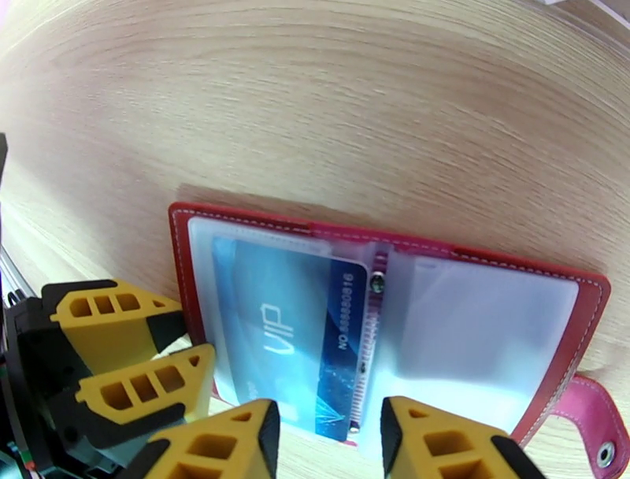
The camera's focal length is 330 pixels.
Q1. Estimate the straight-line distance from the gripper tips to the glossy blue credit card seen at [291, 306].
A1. 0.037 metres

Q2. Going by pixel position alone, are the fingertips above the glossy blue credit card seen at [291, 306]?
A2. no

